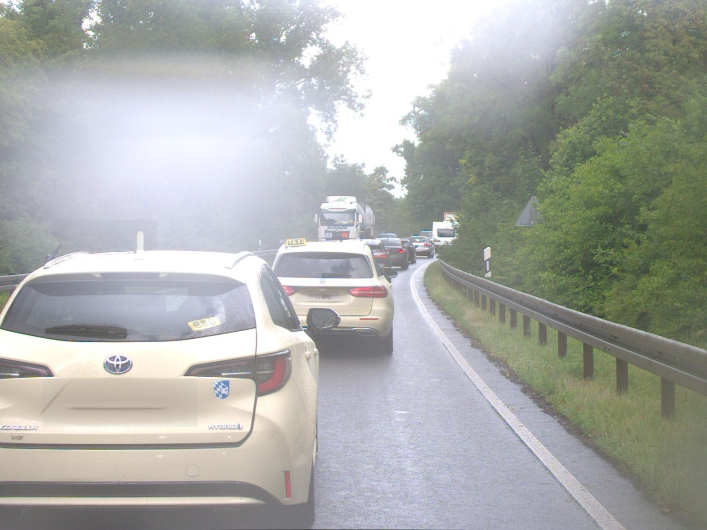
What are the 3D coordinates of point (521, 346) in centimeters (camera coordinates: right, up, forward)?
(211, -102, 1908)

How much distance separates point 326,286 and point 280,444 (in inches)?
478

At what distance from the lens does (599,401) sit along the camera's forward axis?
13.0 m

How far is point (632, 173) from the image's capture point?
99.1ft

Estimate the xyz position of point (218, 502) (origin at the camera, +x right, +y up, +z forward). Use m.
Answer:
(-0.61, -1.07, 6.84)

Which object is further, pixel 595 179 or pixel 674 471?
pixel 595 179

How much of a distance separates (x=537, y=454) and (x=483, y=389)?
4574mm

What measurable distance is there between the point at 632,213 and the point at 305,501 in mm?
24075

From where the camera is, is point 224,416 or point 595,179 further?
point 595,179

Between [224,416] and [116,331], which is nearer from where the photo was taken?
[224,416]

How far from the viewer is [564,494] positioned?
30.0ft

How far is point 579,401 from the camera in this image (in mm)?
13461

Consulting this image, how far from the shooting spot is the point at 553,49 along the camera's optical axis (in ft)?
177

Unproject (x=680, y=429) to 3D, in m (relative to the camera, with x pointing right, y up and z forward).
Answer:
(2.37, -1.18, 11.02)

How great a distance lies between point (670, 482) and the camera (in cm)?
896

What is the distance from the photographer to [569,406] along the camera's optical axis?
13.2 m

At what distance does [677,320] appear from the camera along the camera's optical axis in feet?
76.1

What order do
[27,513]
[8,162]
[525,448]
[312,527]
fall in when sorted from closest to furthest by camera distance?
[27,513], [312,527], [525,448], [8,162]

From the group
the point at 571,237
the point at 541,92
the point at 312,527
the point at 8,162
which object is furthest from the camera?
the point at 541,92

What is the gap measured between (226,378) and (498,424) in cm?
603

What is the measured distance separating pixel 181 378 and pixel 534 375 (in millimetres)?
9606

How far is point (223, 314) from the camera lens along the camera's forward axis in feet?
25.1

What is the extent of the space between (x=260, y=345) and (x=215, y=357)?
0.26 metres
